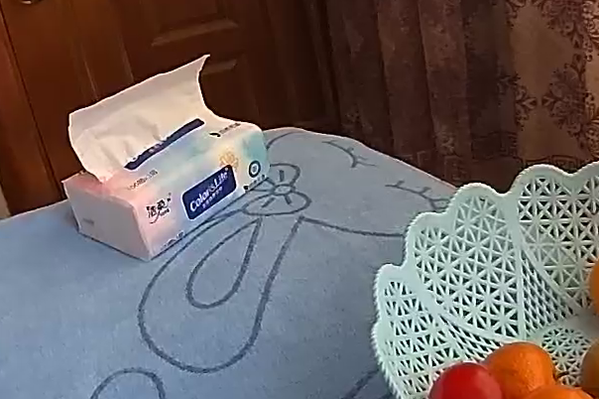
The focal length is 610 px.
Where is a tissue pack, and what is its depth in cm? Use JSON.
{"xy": [165, 164], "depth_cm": 41.3}
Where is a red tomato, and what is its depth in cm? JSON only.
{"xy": [467, 397], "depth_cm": 19.1}
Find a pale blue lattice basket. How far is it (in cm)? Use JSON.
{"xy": [495, 267], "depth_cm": 28.0}
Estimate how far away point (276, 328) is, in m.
0.317
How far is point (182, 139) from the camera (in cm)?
43.6
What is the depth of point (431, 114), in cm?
91.5
